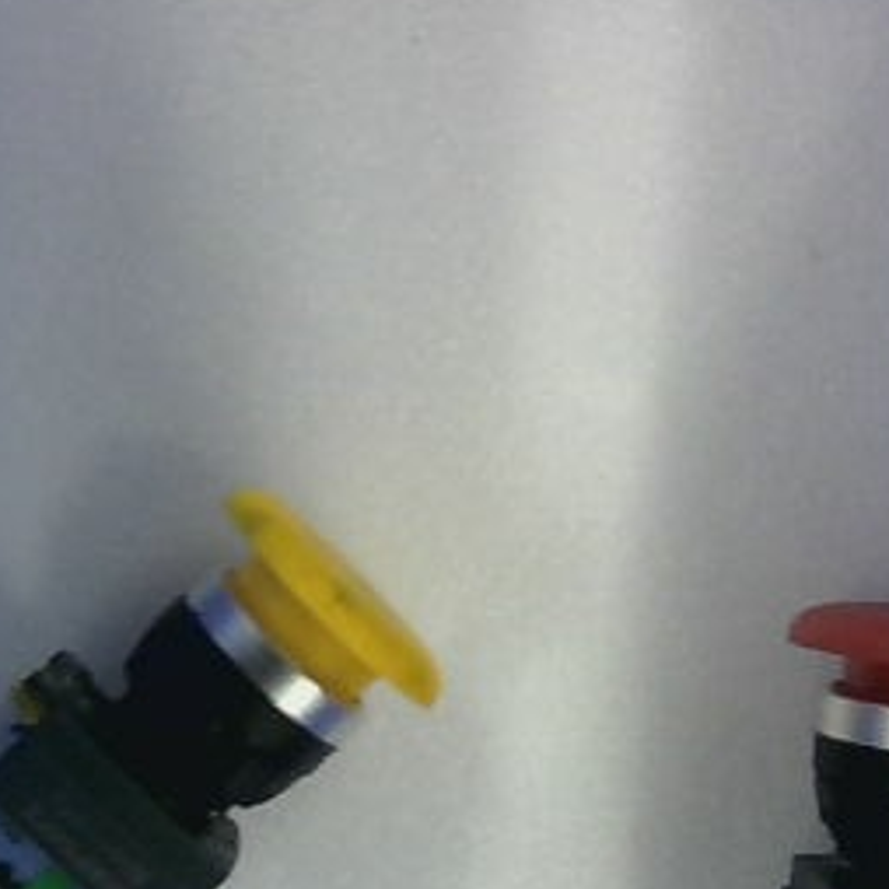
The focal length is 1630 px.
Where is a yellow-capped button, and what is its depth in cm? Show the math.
Position in the image: (309, 596)
Endpoints: (282, 648), (356, 574)
Size in pixels = √((356 - 282)² + (648 - 574)²) = 105 px
Real size ≈ 1.3 cm
Depth = focal length × real size / size in pixels = 1630 × 1.3 / 105 = 20.2 cm
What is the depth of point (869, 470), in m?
0.241
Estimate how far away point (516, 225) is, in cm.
23.5
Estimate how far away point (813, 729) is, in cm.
24.6
